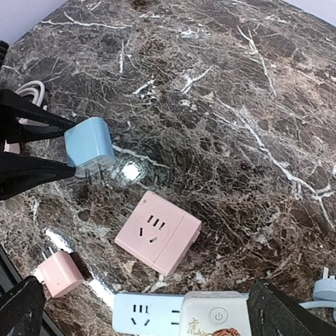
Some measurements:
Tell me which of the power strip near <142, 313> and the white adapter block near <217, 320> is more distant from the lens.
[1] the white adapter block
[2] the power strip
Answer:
2
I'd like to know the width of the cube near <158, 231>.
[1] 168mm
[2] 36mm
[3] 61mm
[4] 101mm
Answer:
3
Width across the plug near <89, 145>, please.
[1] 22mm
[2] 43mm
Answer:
2
